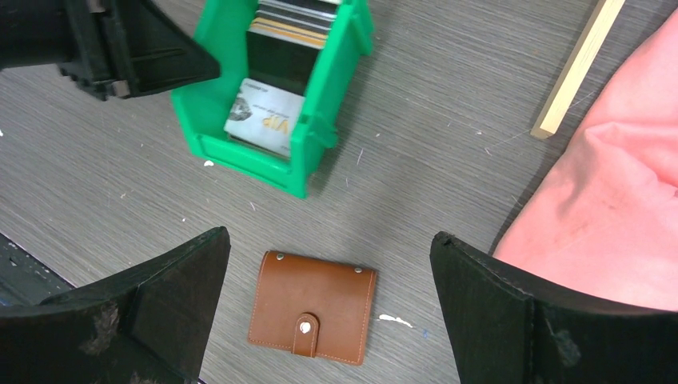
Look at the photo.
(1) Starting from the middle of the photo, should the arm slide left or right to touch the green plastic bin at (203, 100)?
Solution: left
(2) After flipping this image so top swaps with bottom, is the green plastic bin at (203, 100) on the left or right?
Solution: left
